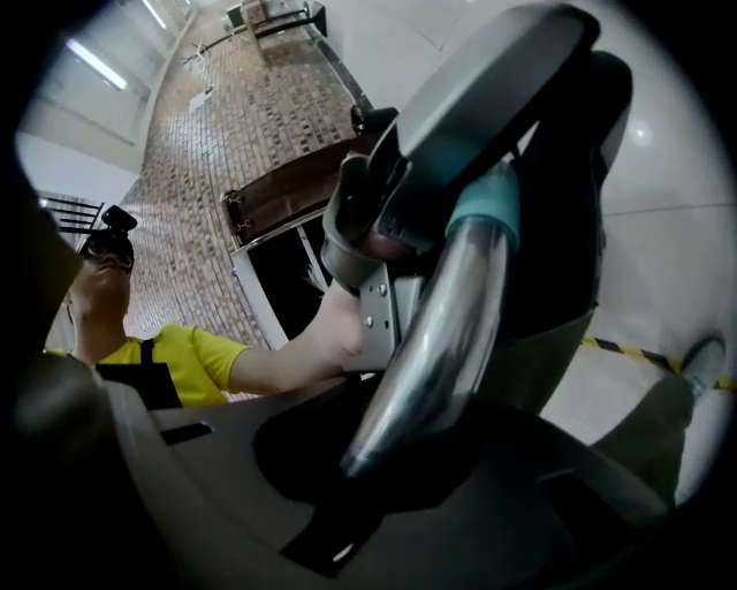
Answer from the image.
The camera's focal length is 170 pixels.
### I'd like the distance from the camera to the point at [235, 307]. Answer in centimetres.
96.9 centimetres or so.

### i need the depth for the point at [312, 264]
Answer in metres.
The depth is 0.656 metres.

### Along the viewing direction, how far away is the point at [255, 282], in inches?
23.8 inches.

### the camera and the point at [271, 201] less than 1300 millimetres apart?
yes

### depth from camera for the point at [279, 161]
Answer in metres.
Approximately 0.802 metres.

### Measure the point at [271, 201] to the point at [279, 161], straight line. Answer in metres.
approx 0.499 metres

